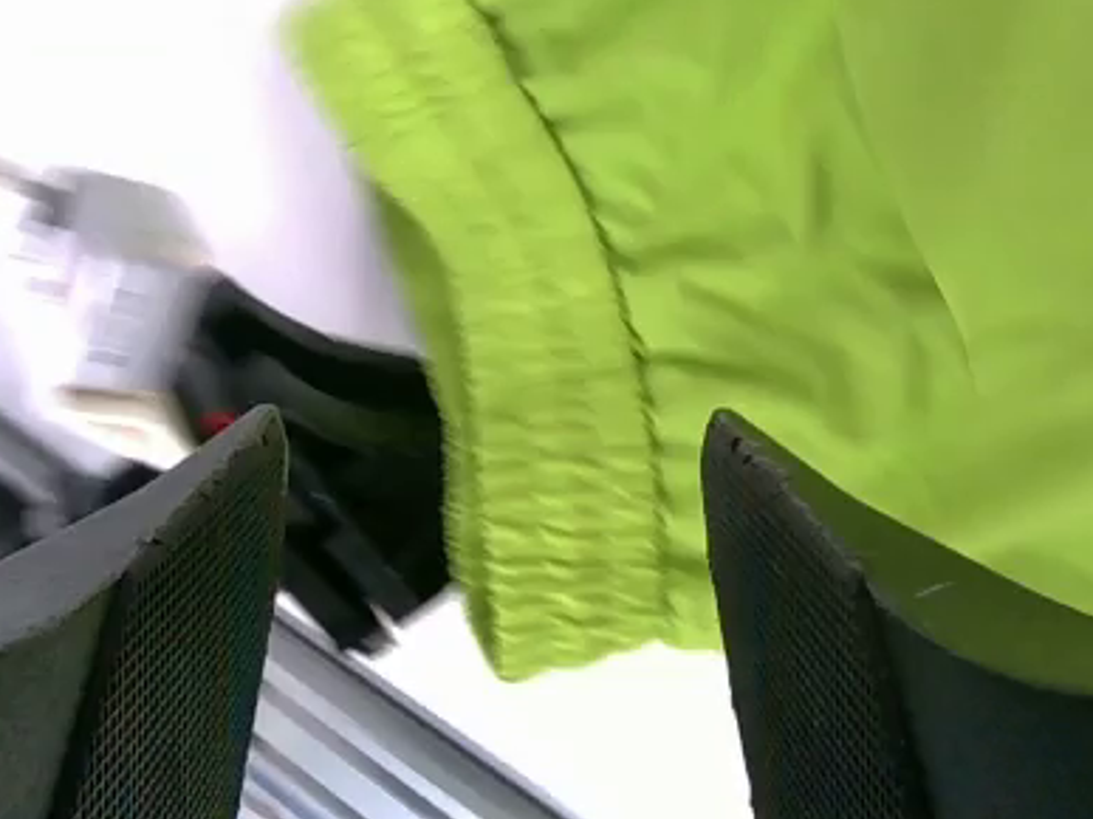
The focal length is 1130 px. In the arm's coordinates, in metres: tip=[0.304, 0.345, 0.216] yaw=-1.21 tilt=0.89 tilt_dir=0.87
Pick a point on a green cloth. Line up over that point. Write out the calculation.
Green cloth: at (857, 49)
Where the gripper would land: (854, 319)
Offset right in the picture ≈ -0.001 m
Offset up in the picture ≈ 0.070 m
Picture right, in the arm's axes = (cos(yaw), sin(yaw)) = (cos(-1.21), sin(-1.21)) = (0.353, -0.936)
Picture up, in the arm's axes = (-sin(yaw), cos(yaw)) = (0.936, 0.353)
Move = offset right · picture right + offset up · picture up = -0.001 · (0.353, -0.936) + 0.070 · (0.936, 0.353) = (0.065, 0.026) m
Goal = tip + move = (0.304, 0.345) + (0.065, 0.026) = (0.369, 0.371) m
Distance to move = √(0.065² + 0.026²) = 0.070 m
Lined up already (within 0.02 m)? 0.070 ≥ 0.02, so no
